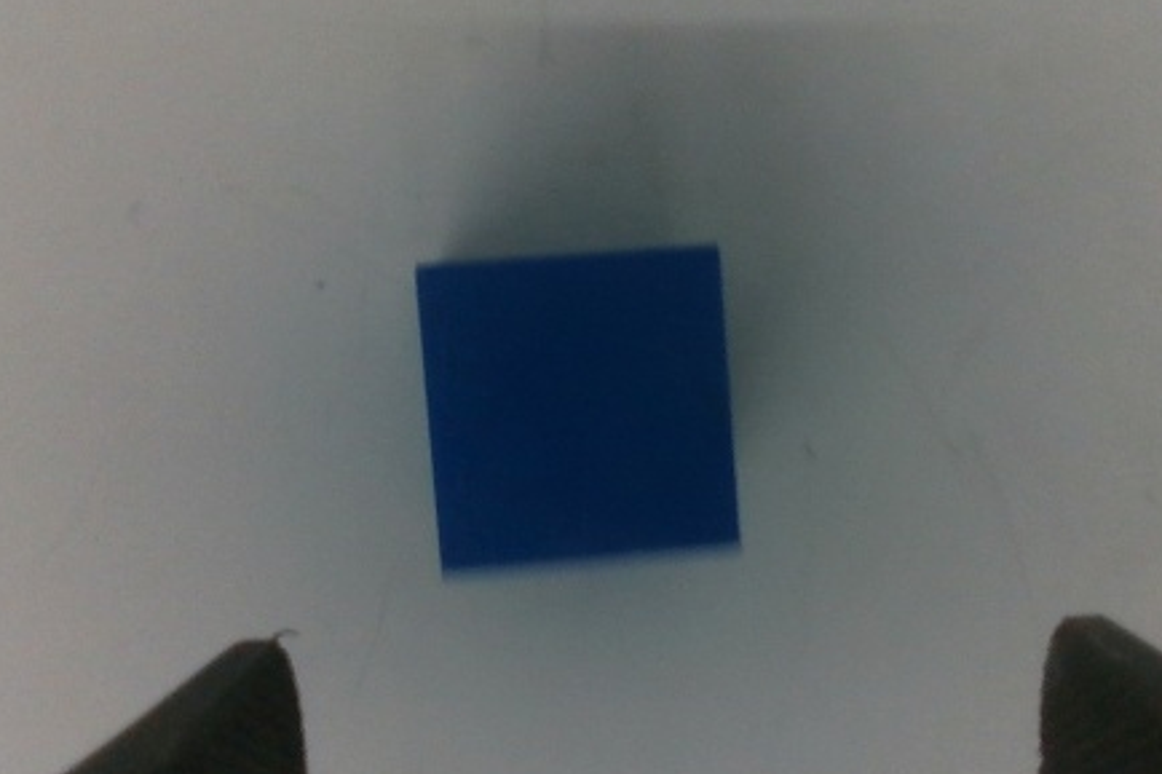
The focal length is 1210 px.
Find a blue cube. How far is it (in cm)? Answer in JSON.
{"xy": [574, 341], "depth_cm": 19.4}
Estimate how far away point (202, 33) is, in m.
0.23
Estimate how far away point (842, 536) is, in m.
0.26
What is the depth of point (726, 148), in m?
0.25
